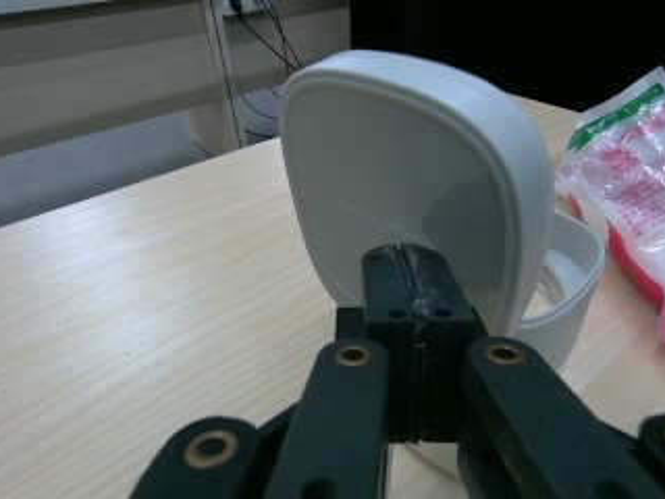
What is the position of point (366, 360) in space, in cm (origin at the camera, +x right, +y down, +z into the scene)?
(0.5, 1.7, 7.1)

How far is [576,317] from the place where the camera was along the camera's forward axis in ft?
0.481

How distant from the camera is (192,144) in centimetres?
219.0

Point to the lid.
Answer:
(402, 156)

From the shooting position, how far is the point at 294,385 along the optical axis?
9.71 inches

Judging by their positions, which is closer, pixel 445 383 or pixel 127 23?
pixel 445 383

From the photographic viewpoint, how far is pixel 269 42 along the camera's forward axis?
167.7cm

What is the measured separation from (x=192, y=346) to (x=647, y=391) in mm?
254

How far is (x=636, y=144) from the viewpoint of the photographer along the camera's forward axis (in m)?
0.331

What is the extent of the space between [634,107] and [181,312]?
380mm

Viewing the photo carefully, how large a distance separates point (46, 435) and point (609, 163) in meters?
0.379

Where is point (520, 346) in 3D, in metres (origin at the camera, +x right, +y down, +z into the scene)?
(0.031, 0.016, 0.073)

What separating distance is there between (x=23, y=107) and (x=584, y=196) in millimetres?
1526

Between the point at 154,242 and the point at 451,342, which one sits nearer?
the point at 451,342

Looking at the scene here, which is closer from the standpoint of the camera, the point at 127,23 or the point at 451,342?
the point at 451,342

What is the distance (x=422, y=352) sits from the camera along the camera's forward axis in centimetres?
8.0

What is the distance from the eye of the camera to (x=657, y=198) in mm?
270

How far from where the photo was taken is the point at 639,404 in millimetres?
219
